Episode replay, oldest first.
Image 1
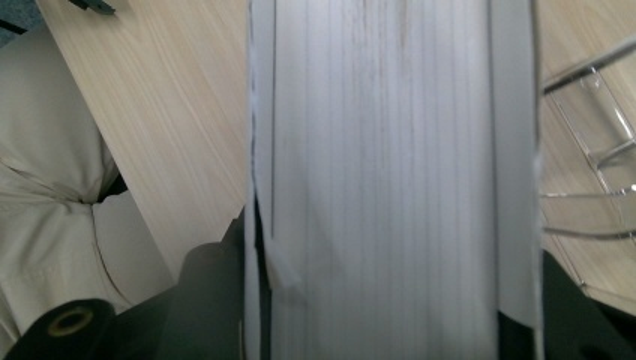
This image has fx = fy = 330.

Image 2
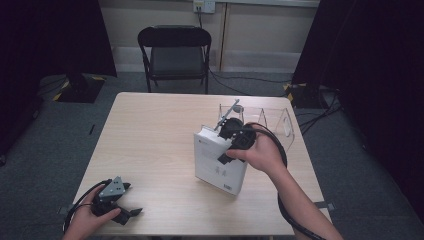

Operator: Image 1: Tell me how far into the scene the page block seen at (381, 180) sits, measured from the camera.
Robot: 0.070 m.
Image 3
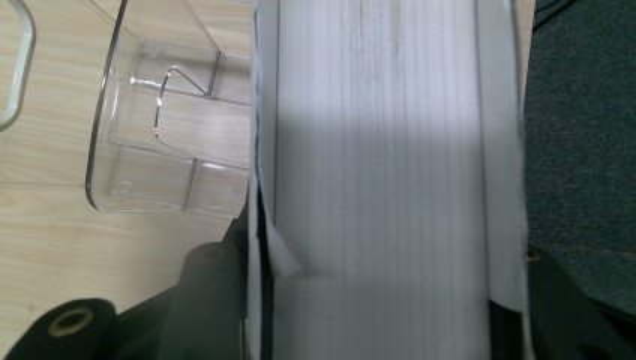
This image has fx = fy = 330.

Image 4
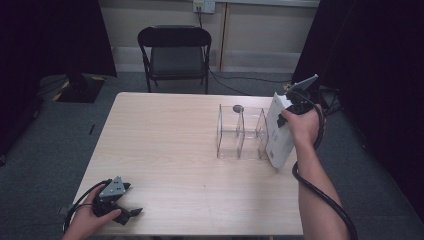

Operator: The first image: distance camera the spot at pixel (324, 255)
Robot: 0.070 m.
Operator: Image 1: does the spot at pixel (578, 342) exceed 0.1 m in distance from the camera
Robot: Nope.
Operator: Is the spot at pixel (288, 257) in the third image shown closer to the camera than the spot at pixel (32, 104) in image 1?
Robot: Yep.
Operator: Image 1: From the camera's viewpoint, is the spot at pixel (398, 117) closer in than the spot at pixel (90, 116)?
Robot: Yep.
